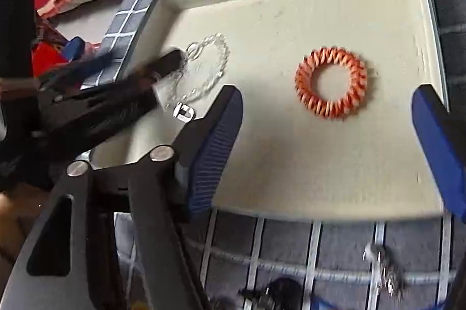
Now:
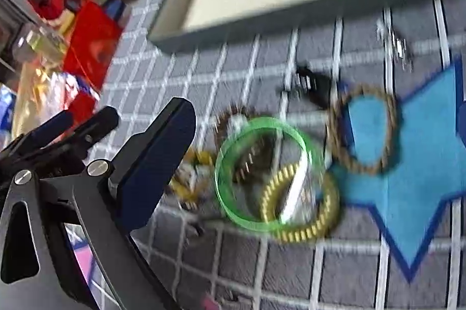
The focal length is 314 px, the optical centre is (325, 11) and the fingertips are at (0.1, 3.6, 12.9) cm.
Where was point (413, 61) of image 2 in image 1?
[403, 290]
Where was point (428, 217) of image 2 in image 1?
out of view
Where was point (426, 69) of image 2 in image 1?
[417, 301]
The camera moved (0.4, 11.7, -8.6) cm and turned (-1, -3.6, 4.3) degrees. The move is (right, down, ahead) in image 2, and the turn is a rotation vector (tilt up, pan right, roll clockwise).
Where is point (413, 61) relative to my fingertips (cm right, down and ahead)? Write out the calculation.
In image 1: (403, 290)
Lens distortion: too large to triangulate
Depth ≈ 20.3 cm
Right of the camera ≈ 5.9 cm
Down from the camera ≈ 3.3 cm
From the fingertips = (right, down, depth) − fingertips = (5.9, 3.3, 20.3) − (0.1, 3.6, 12.9) = (5.8, -0.3, 7.4) cm
Would the fingertips close on that exact spot? no
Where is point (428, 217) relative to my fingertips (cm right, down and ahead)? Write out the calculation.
In image 1: out of view, so can't triangulate
Depth ≈ 13.8 cm
Right of the camera ≈ 5.6 cm
Down from the camera ≈ 11.3 cm
From the fingertips = (right, down, depth) − fingertips = (5.6, 11.3, 13.8) − (0.1, 3.6, 12.9) = (5.5, 7.7, 0.9) cm
Would the fingertips close on that exact spot? no
